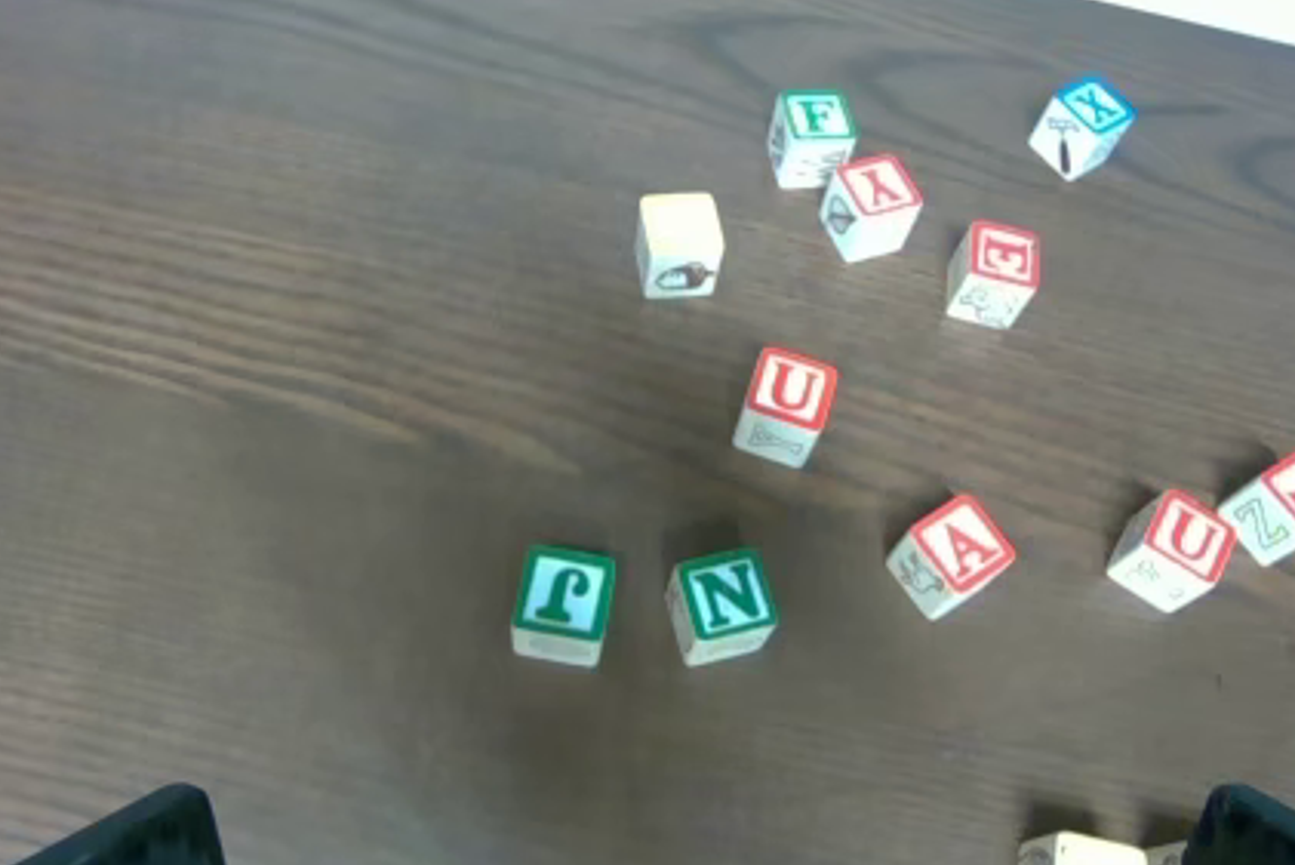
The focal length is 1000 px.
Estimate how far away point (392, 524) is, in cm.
36.4
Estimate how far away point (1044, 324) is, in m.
0.445
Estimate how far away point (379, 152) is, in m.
0.439
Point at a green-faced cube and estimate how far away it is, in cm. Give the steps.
Location: (561, 611)
Opposite edges: (552, 661), (574, 552)
Size in pixels = √((574 - 552)² + (661 - 552)²) = 111 px
True size ≈ 3.8 cm
Distance = focal length · true size / size in pixels = 1000 · 3.8 / 111 = 34.2 cm
